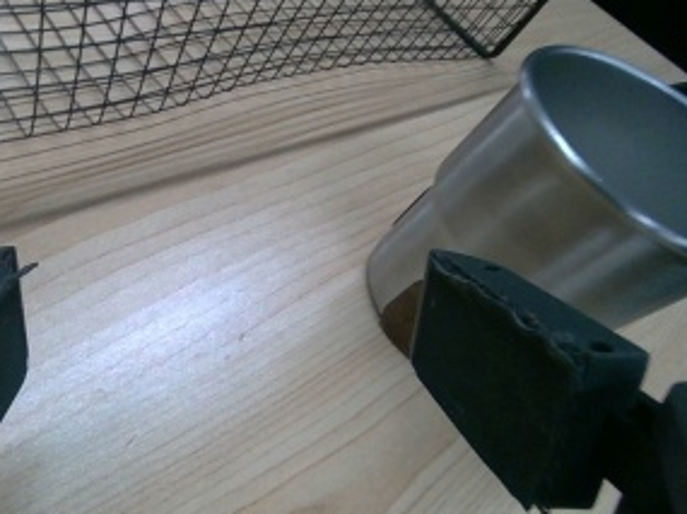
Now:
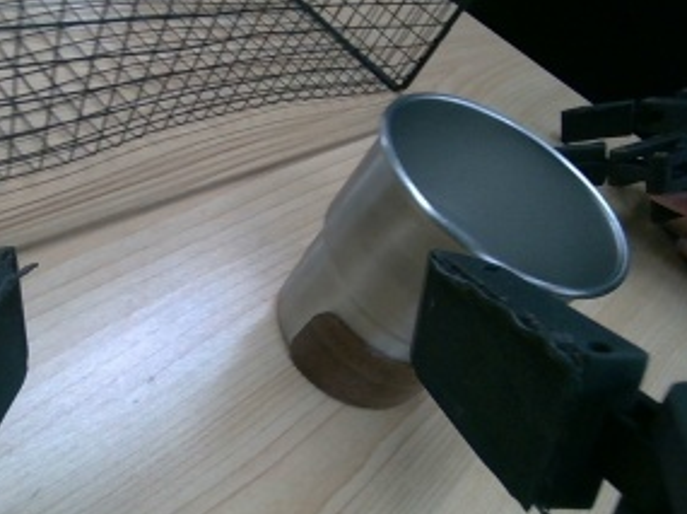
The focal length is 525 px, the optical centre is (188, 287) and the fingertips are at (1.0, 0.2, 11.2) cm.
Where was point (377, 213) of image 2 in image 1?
[509, 170]
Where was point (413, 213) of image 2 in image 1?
[557, 169]
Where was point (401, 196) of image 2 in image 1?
[545, 151]
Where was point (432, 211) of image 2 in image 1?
[583, 167]
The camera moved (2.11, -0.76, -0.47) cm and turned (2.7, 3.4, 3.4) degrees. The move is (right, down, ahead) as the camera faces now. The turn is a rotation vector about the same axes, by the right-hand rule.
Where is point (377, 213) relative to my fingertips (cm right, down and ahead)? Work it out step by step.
In image 1: (509, 170)
Lens distortion: small
With the camera's turn undone = (509, 170) rotated by (-2.7, -3.4, -3.4) degrees = (458, 182)
Shift in x = 458 - 377 = 81 px
Pixels from centre = 458 - 188 = 270 px
Depth = (focal length * move right - pixels from centre * move ahead) / shift = (525 * 2.11 - 270 * (-0.47)) / 81 = (1107.75 - (-126.9)) / 81 = 1234.65 / 81 = 15.2 cm
Right of the camera = (x - centre x) * depth / focal length = (377 - 188) * 15.2 / 525 = 5.5 cm
Down from the camera = (y - centre y) * depth / focal length = (213 - 287) * 15.2 / 525 = -2.1 cm
From the fingertips = (right, down, depth) - fingertips = (5.5, -2.1, 15.2) - (1.0, 0.2, 11.2) = (4.5, -2.3, 4.0) cm
Is that point where the fingertips would close? no
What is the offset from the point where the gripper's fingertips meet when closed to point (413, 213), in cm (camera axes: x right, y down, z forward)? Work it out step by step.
In image 1: (557, 169)
Lens distortion: small
With the camera's turn undone = (557, 169) rotated by (-2.7, -3.4, -3.4) degrees = (502, 179)
Shift in x = 502 - 413 = 89 px
Pixels from centre = 502 - 188 = 314 px
Depth = (focal length * move right - pixels from centre * move ahead) / shift = (525 * 2.11 - 314 * (-0.47)) / 89 = (1107.75 - (-147.58)) / 89 = 1255.33 / 89 = 14.1 cm
Right of the camera = (x - centre x) * depth / focal length = (413 - 188) * 14.1 / 525 = 6.0 cm
Down from the camera = (y - centre y) * depth / focal length = (213 - 287) * 14.1 / 525 = -2.0 cm
From the fingertips = (right, down, depth) - fingertips = (6.0, -2.0, 14.1) - (1.0, 0.2, 11.2) = (5.0, -2.2, 2.9) cm
Is that point where the fingertips would close? no
